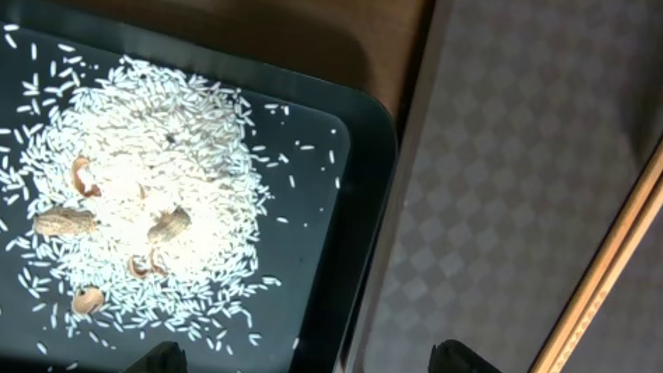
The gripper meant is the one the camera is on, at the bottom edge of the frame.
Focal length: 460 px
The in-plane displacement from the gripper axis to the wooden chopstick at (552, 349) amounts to 15.1 cm to the right and 13.0 cm down.
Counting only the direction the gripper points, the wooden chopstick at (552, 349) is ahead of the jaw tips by 13.9 cm.
